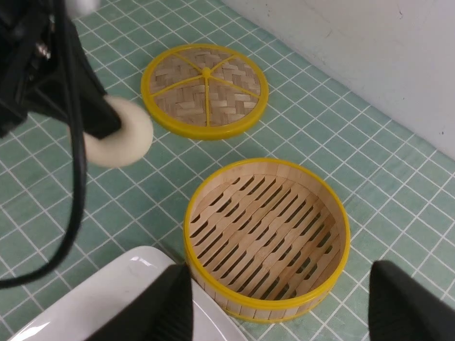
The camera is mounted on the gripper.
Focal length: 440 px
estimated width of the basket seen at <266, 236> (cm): 23
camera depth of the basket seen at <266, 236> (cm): 62
